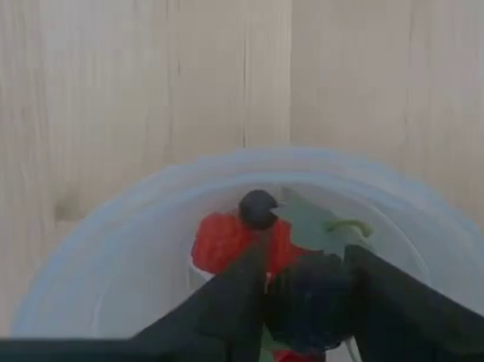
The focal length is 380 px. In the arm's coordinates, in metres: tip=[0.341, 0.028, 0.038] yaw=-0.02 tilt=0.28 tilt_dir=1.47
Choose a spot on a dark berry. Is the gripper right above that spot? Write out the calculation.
Dark berry: pixel (309, 307)
Going straight down, the gripper lands at: (310, 268)
Error right in the picture ~ -0.002 m
Error up in the picture ~ -0.004 m
Picture right, in the arm's axes = (cos(yaw), sin(yaw)) = (cos(-0.02), sin(-0.02)) = (1.000, -0.020)
Picture up, in the arm's axes = (-sin(yaw), cos(yaw)) = (0.020, 1.000)
Move = error right * picture right + error up * picture up = -0.002 * (1.000, -0.020) + (-0.004) * (0.020, 1.000) = (-0.002, -0.004) m
Goal = tip + move = (0.341, 0.028) + (-0.002, -0.004) = (0.339, 0.024) m
Distance to move = sqrt((-0.002)**2 + (-0.004)**2) = 0.004 m
Lined up (within 0.02 m)? 0.004 < 0.02, so yes
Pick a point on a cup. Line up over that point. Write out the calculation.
Cup: pixel (110, 269)
Going straight down, the gripper lands at: (310, 268)
Error right in the picture ~ -0.076 m
Error up in the picture ~ -0.013 m
Picture right, in the arm's axes = (cos(yaw), sin(yaw)) = (cos(-0.02), sin(-0.02)) = (1.000, -0.020)
Picture up, in the arm's axes = (-sin(yaw), cos(yaw)) = (0.020, 1.000)
Move = error right * picture right + error up * picture up = -0.076 * (1.000, -0.020) + (-0.013) * (0.020, 1.000) = (-0.076, -0.011) m
Goal = tip + move = (0.341, 0.028) + (-0.076, -0.011) = (0.265, 0.017) m
Distance to move = sqrt((-0.076)**2 + (-0.011)**2) = 0.077 m
Lined up before the move (within 0.02 m)? 0.077 >= 0.02, so no
